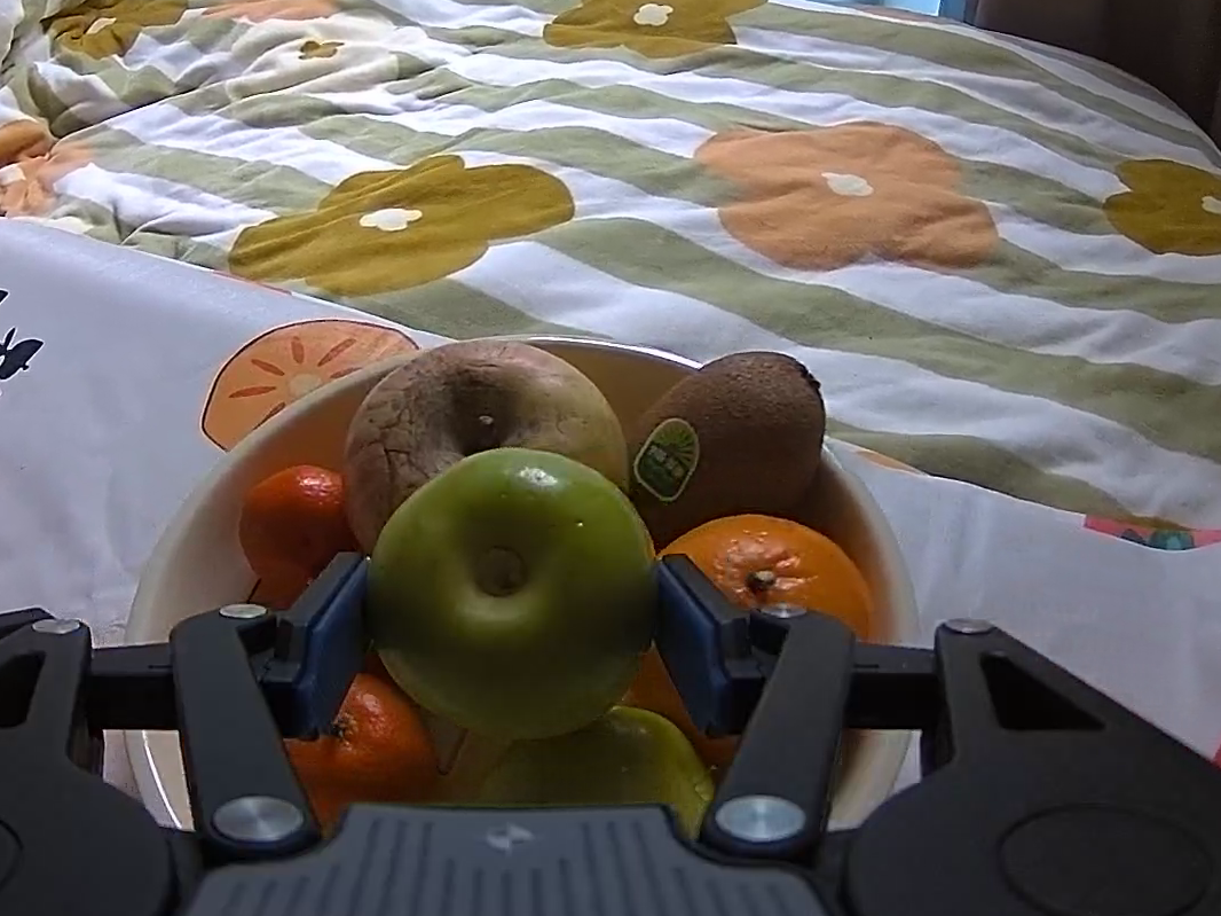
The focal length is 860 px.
Question: Give me the depth of the green apple at (x=509, y=582).
Answer: 0.122 meters.

Question: Planning a pinch grasp on the green apple at (x=509, y=582): how wide is it?
Answer: 0.043 meters.

Question: Range to the orange at (x=376, y=753)?
Answer: 0.172 meters.

Question: Tell me the distance from the viewpoint to the pale yellow bowl at (x=197, y=566).
Answer: 0.223 meters.

